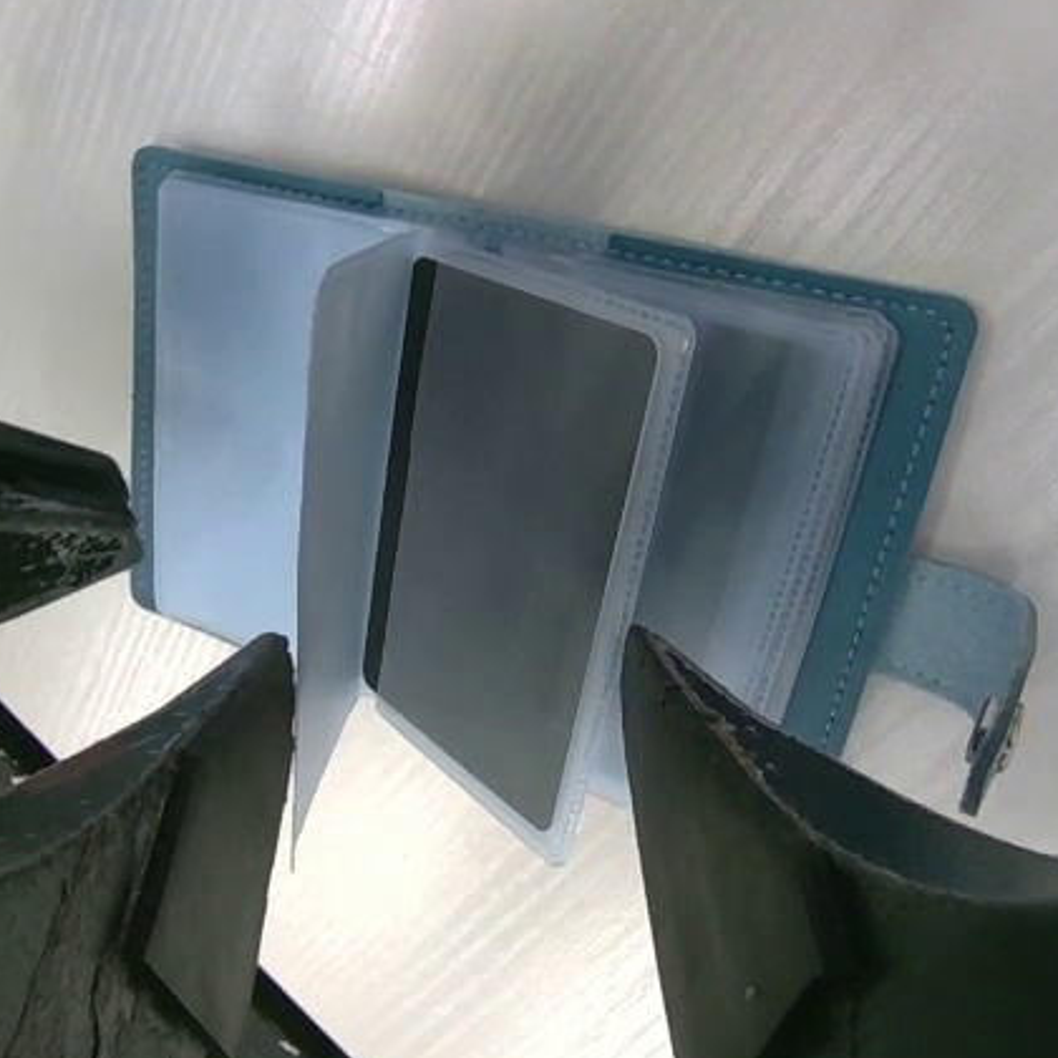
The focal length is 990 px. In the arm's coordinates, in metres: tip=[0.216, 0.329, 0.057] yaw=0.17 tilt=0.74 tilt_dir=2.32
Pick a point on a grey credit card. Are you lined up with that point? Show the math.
Grey credit card: pixel (522, 525)
Spot straight below the gripper: (509, 614)
Error right in the image ≈ 0.002 m
Error up in the image ≈ 0.016 m
Image right, in the arm's axes = (cos(yaw), sin(yaw)) = (cos(0.17), sin(0.17)) = (0.986, 0.169)
Image up, in the arm's axes = (-sin(yaw), cos(yaw)) = (-0.169, 0.986)
Move = error right × image right + error up × image up = 0.002 × (0.986, 0.169) + 0.016 × (-0.169, 0.986) = (-0.001, 0.016) m
New position = tip + move = (0.216, 0.329) + (-0.001, 0.016) = (0.215, 0.345) m
Distance to move = √((-0.001)² + 0.016²) = 0.016 m
Lined up (within 0.02 m)? 0.016 < 0.02, so yes
